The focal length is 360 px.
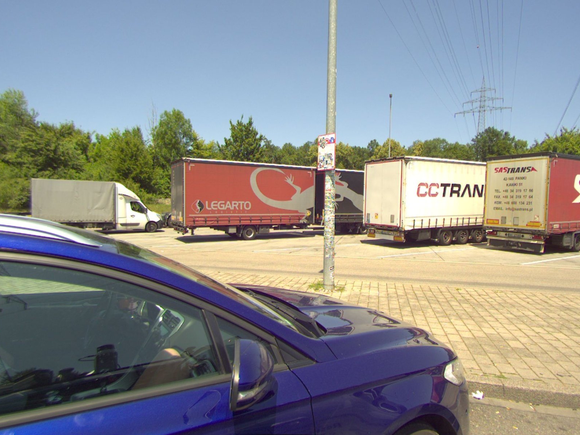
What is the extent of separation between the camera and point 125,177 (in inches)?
1419

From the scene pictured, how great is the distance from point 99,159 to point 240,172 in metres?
29.9

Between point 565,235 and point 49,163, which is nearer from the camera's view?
point 565,235

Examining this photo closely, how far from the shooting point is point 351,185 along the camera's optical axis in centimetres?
2261

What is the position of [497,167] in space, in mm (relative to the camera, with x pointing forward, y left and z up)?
(16011, -9165, 2123)

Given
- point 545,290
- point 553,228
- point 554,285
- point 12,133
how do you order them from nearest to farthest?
point 545,290 < point 554,285 < point 553,228 < point 12,133

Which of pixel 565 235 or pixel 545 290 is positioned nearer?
pixel 545 290

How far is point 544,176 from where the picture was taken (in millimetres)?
14328

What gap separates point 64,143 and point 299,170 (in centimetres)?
3163

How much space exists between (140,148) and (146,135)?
6.30 meters

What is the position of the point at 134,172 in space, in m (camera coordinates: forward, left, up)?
(36.29, 15.97, 4.48)

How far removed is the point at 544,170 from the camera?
14.4 meters

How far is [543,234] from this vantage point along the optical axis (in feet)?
56.3

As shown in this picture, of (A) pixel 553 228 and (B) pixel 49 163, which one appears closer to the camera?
(A) pixel 553 228

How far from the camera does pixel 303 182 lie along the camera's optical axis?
20.8 m

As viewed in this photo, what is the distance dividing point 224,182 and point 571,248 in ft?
53.5

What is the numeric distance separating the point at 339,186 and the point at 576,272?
13468 millimetres

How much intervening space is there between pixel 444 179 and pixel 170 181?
1400cm

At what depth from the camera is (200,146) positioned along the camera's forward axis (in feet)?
144

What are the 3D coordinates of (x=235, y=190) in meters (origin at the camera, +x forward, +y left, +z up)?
(18.64, 2.90, 1.34)

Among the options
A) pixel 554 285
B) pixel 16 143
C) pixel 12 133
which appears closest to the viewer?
pixel 554 285

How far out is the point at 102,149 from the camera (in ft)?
134

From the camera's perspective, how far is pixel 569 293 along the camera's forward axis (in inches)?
253
